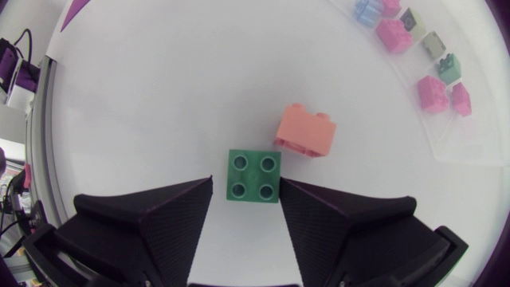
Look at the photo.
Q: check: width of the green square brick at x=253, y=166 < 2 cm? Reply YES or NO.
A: NO.
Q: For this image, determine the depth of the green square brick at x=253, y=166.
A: Looks like 10.4 cm.
